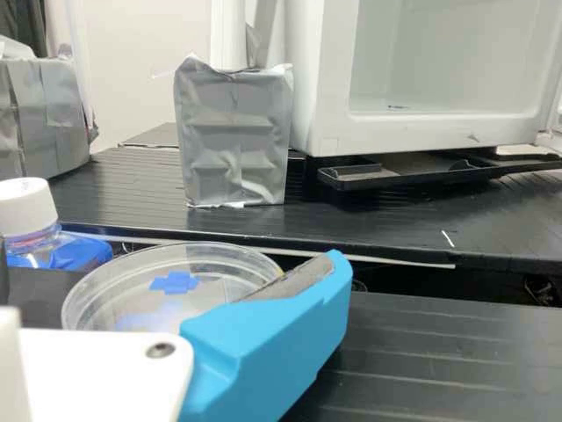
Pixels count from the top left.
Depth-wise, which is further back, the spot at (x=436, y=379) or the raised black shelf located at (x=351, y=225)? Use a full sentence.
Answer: Of the spot at (x=436, y=379) and the raised black shelf located at (x=351, y=225), the one with the larger depth is the raised black shelf located at (x=351, y=225).
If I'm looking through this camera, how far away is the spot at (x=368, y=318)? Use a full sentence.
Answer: The depth at the spot at (x=368, y=318) is 0.182 meters.
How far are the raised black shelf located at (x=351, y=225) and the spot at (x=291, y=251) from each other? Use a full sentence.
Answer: The distance of the raised black shelf located at (x=351, y=225) from the spot at (x=291, y=251) is about 0.056 meters.
